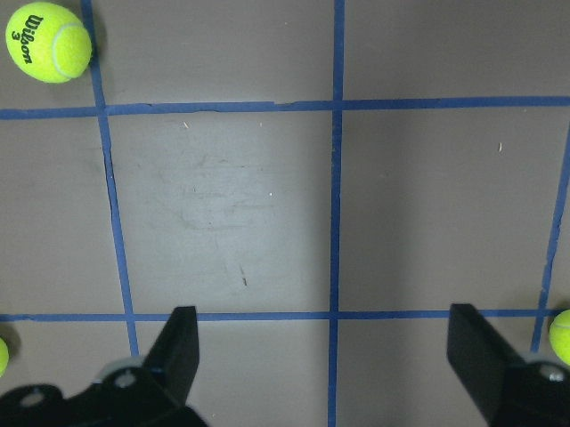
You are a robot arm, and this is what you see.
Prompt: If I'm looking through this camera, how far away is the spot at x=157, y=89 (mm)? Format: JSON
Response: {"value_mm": 417}

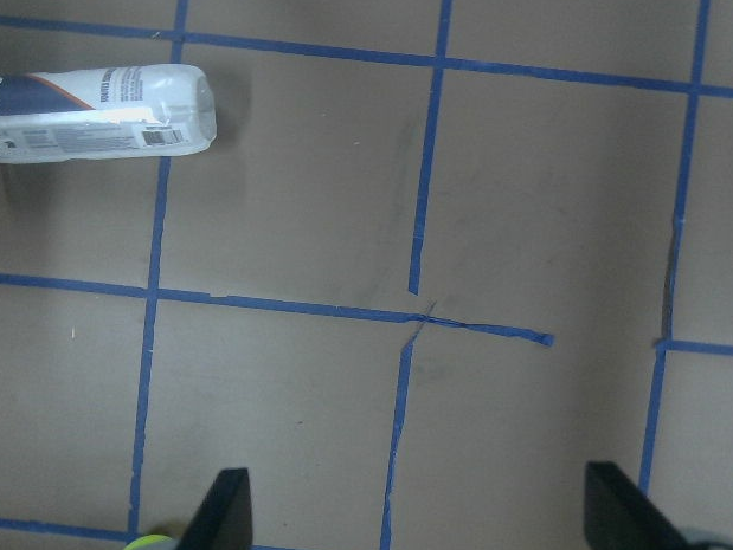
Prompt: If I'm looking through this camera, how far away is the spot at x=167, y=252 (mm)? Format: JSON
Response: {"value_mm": 518}

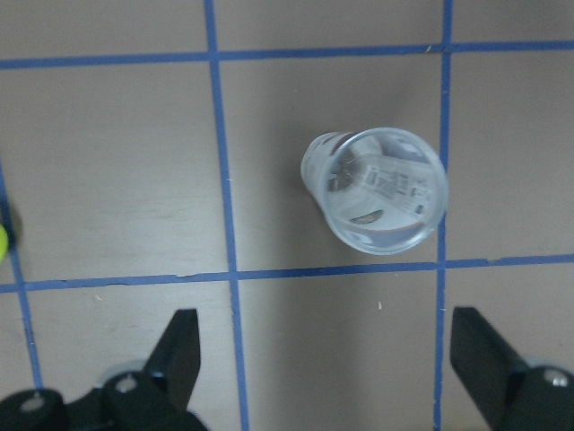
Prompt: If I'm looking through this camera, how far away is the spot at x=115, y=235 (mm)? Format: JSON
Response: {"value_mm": 463}

